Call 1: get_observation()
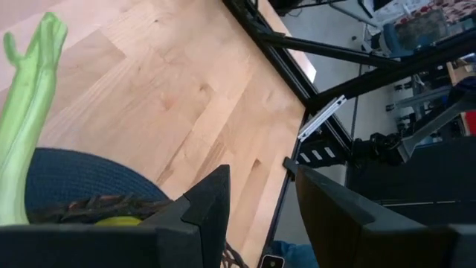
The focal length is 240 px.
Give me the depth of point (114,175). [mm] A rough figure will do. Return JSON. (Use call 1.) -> {"value_mm": 292}
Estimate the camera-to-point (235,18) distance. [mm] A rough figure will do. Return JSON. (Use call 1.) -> {"value_mm": 545}
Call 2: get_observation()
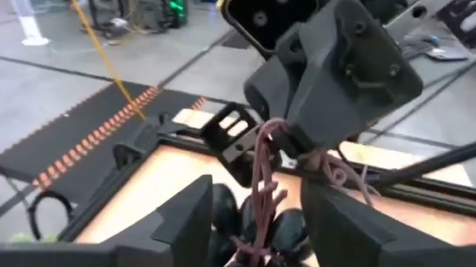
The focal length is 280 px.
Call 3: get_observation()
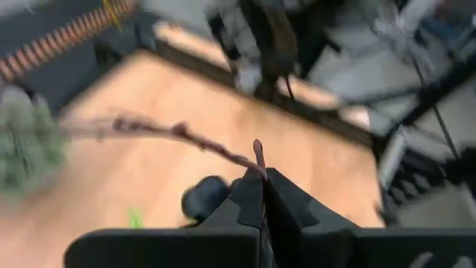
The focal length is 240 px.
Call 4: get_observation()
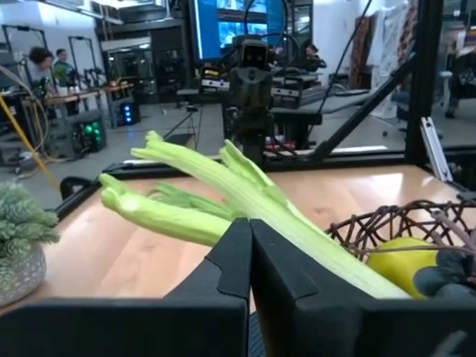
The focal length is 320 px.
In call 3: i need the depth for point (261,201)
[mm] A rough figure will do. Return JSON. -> {"value_mm": 72}
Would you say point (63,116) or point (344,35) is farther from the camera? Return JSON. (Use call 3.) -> {"value": "point (344,35)"}
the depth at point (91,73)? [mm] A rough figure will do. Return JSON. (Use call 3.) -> {"value_mm": 544}
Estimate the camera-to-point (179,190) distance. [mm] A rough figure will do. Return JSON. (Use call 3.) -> {"value_mm": 445}
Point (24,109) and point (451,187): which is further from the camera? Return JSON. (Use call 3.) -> {"value": "point (451,187)"}
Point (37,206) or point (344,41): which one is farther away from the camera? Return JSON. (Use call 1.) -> {"value": "point (344,41)"}
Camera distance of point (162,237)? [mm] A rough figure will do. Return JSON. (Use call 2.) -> {"value_mm": 61}
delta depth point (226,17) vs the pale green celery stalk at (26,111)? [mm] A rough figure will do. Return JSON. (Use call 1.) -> {"value_mm": 397}
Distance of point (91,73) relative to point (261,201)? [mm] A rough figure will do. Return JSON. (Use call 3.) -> {"value_mm": 606}
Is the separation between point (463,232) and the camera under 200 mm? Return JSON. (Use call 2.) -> {"value": false}
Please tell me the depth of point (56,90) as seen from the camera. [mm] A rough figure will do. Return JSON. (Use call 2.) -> {"value_mm": 2741}
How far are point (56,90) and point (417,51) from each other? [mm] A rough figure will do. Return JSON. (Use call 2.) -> {"value_mm": 3018}
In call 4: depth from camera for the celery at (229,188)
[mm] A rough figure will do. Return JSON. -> {"value_mm": 196}
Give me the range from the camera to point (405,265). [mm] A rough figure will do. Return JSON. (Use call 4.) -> {"value_mm": 231}
